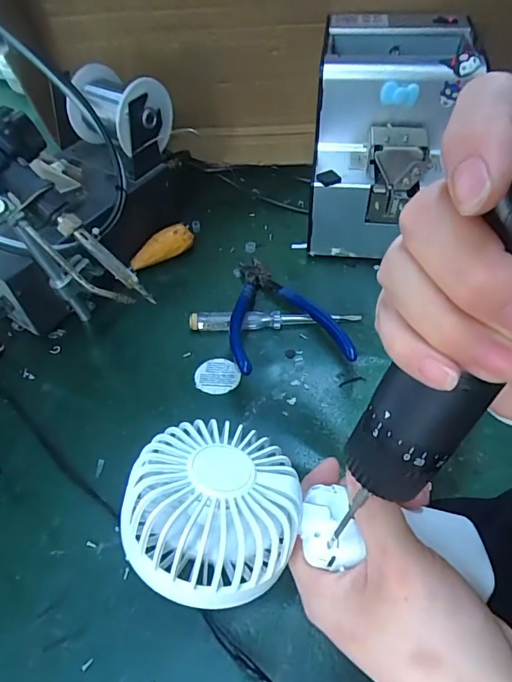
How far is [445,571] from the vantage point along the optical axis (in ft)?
0.637

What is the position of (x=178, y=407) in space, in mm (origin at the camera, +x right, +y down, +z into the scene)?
(-56, 48, 325)

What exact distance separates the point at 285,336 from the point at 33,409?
0.202 meters

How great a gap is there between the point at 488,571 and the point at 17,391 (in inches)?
13.05

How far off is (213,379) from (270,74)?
0.333 m

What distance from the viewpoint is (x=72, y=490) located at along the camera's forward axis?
11.86 inches

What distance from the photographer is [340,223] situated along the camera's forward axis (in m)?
0.389

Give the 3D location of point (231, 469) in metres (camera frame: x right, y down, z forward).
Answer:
(-0.012, 0.063, 0.225)

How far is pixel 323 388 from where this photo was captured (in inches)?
13.41

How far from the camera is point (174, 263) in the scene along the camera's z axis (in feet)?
1.405

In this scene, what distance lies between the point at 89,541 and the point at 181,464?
108 millimetres

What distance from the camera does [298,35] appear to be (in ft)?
1.399

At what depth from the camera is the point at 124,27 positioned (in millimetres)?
413

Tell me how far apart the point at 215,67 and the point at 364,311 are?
0.299 m

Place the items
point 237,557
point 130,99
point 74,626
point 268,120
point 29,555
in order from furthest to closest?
point 268,120
point 130,99
point 29,555
point 74,626
point 237,557

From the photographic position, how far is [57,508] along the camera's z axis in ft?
0.966

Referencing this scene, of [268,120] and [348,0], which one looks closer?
[348,0]

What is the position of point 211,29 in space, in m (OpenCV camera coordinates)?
(-0.043, -0.297, 0.423)

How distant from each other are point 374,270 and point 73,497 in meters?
0.305

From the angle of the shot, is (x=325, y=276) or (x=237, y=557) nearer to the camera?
(x=237, y=557)

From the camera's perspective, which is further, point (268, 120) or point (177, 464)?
point (268, 120)

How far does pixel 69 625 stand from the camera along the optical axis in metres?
0.254

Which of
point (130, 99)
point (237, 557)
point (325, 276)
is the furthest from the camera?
point (325, 276)
